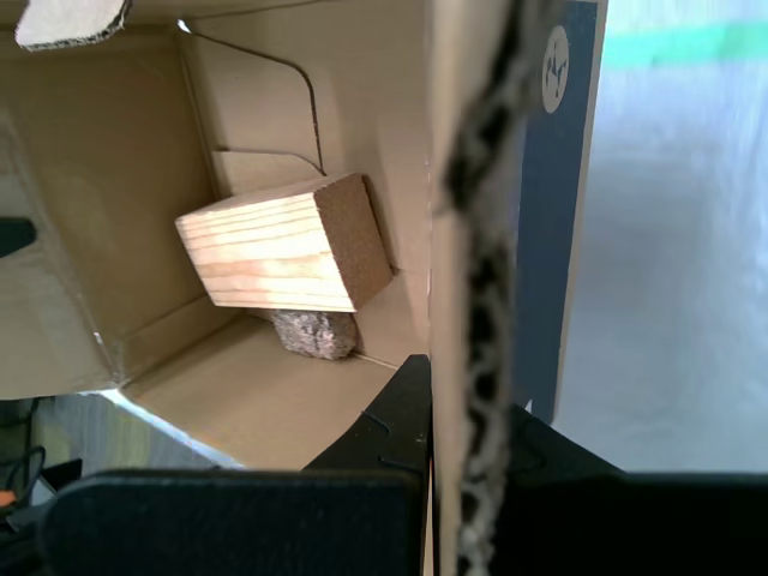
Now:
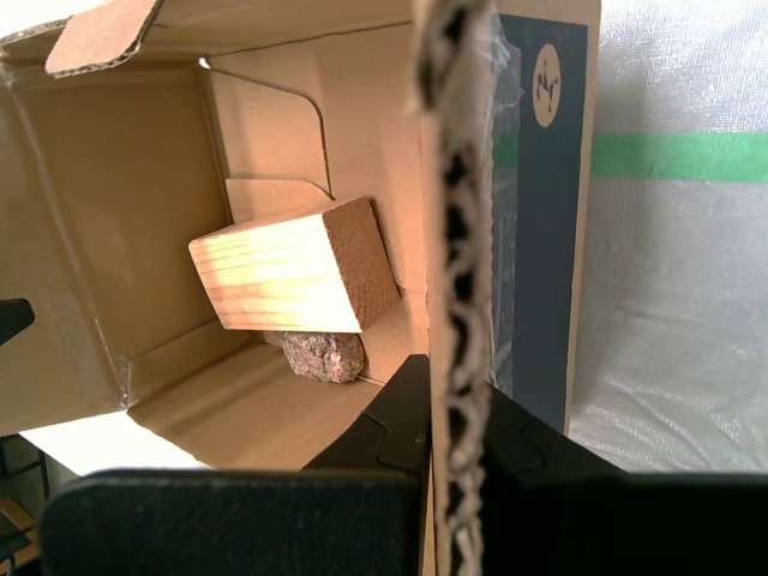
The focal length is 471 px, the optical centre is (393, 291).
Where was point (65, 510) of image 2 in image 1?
on the gripper
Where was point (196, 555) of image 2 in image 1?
on the gripper
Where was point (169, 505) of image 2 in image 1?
on the gripper
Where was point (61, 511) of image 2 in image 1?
on the gripper
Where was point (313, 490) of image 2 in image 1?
on the gripper
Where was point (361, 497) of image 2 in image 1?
on the gripper
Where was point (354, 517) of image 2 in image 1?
on the gripper
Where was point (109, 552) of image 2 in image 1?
on the gripper
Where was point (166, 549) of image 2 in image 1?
on the gripper
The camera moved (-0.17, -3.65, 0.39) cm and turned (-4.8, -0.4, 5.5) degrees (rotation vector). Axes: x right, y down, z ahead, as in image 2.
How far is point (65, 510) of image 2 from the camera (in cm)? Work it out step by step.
In image 1: it moves with the camera, so can't triangulate
Estimated depth ≈ 3.6 cm
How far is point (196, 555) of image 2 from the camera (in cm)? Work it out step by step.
In image 1: it moves with the camera, so can't triangulate
Estimated depth ≈ 3.8 cm
